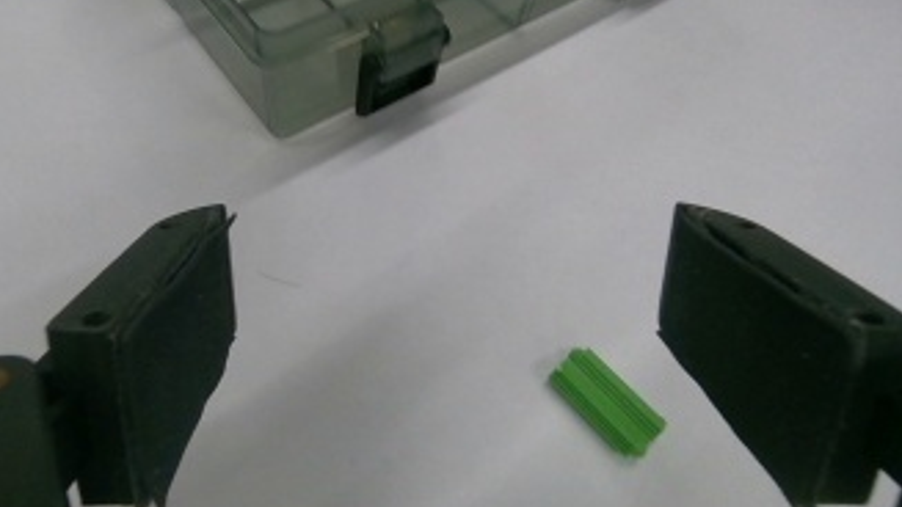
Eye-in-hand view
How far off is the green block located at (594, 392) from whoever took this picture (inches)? 5.5 in
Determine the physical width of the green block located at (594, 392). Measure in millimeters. 12 mm
